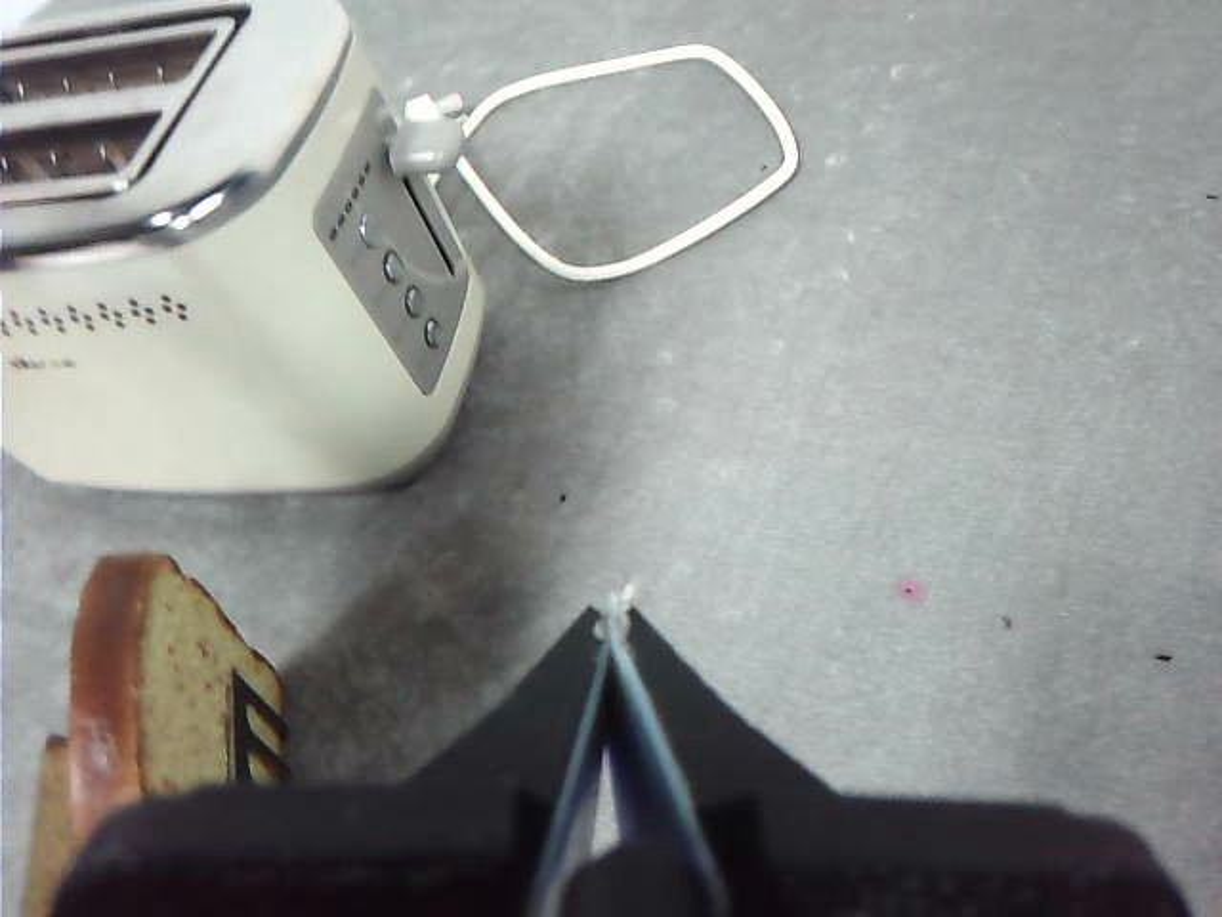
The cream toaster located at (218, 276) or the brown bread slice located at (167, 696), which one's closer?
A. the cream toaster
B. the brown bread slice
B

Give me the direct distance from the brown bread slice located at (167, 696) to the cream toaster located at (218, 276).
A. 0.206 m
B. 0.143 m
B

